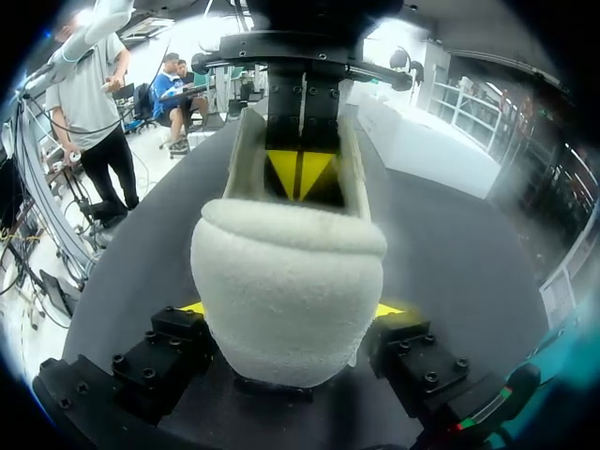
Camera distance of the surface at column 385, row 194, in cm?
25.5 centimeters.
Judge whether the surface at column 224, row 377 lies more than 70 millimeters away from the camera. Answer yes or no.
Yes.
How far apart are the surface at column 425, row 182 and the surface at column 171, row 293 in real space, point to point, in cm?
40.8 centimeters.
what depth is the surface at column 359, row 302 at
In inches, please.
2.1 inches.
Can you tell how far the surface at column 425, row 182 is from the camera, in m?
0.303 meters.
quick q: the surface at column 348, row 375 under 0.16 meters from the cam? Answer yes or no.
Yes.
